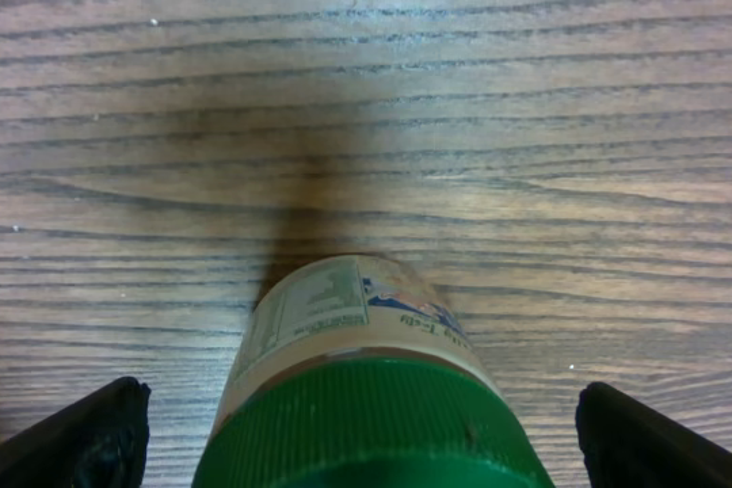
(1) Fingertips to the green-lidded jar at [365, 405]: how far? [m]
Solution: Approximately 0.024 metres.
